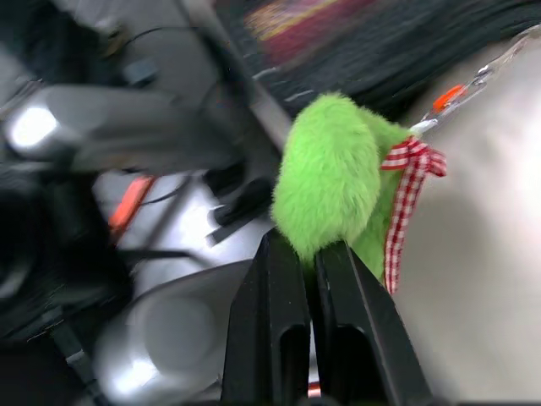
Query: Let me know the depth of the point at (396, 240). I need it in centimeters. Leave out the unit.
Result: 10.3
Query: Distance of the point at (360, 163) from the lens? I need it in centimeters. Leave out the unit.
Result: 7.9
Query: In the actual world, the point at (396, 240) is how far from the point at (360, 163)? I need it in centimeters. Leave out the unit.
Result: 3.7
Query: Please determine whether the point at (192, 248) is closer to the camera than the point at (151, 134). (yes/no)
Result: No
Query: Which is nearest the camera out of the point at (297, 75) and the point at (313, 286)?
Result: point at (313, 286)
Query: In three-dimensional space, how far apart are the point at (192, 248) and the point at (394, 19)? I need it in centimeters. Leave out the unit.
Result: 77.1
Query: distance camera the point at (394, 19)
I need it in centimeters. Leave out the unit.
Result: 14.6
